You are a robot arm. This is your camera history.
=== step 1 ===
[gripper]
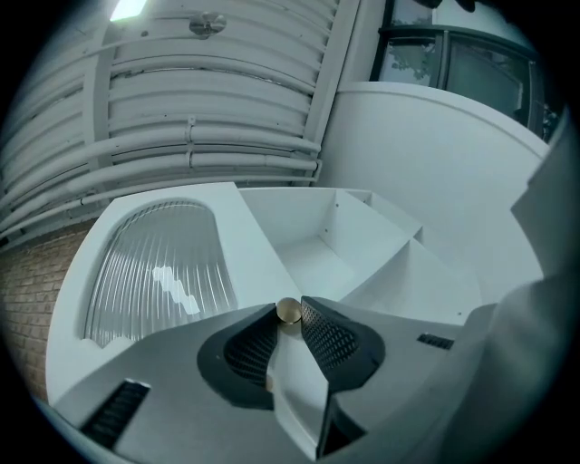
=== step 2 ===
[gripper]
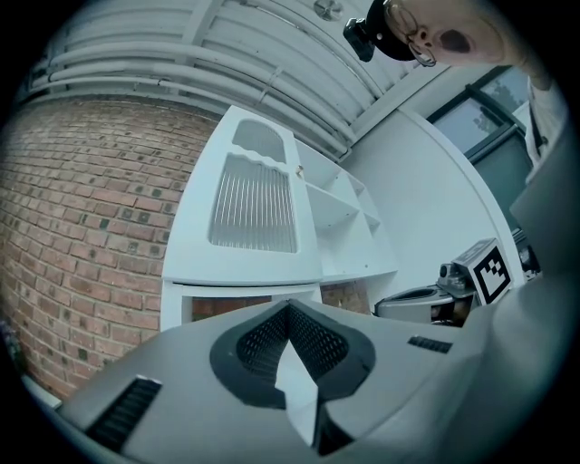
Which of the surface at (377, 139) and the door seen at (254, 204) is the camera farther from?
My answer is the surface at (377, 139).
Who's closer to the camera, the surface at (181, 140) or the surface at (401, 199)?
The surface at (181, 140).
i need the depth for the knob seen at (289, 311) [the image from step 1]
Estimated at 0.104m.
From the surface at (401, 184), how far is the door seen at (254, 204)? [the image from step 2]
Around 1.268m, point to point.
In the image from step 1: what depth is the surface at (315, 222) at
0.573m from the camera.
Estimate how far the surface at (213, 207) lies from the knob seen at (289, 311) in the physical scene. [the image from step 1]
Looks like 0.192m.
